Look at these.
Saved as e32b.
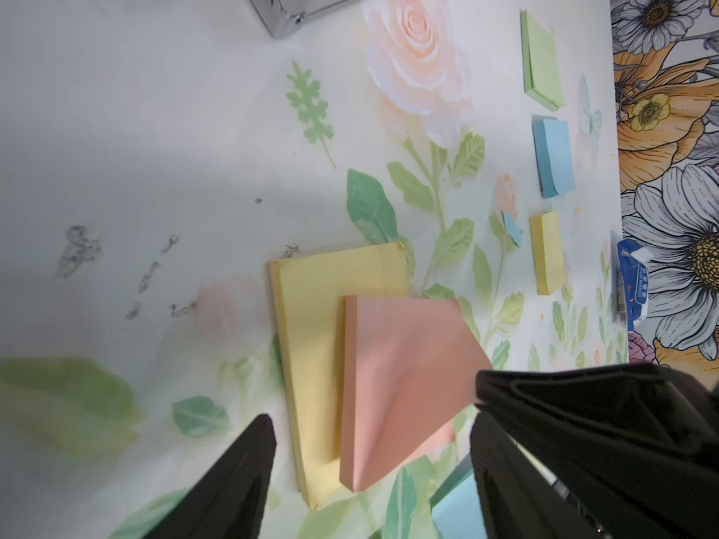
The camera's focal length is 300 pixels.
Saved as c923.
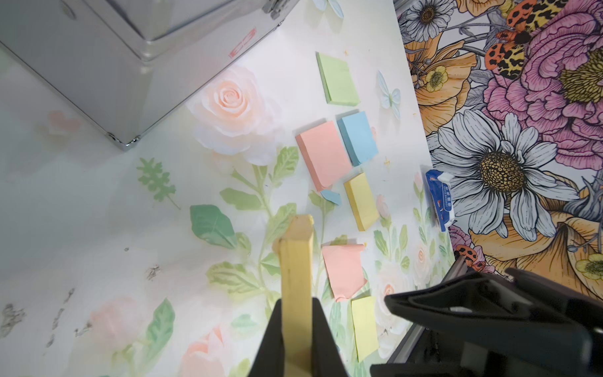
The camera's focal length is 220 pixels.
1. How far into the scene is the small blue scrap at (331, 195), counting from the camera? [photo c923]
It's about 12.8 inches away.
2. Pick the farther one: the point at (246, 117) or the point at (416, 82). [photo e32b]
That would be the point at (416, 82).
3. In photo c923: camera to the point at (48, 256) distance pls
Roughly 5.6 inches.
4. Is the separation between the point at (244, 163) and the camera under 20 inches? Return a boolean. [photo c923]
True
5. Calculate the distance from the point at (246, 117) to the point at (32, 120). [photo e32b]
That's roughly 2.5 inches.
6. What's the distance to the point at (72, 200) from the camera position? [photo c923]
Looks like 6.0 inches.
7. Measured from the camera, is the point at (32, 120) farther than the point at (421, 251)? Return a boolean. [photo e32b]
False
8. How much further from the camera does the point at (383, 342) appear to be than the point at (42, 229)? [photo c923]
Around 8.3 inches deeper.
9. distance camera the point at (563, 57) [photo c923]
I'd estimate 18.7 inches.
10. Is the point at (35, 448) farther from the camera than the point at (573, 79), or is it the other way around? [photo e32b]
The point at (573, 79), by depth.
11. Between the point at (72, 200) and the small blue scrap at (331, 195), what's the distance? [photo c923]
Approximately 10.5 inches.
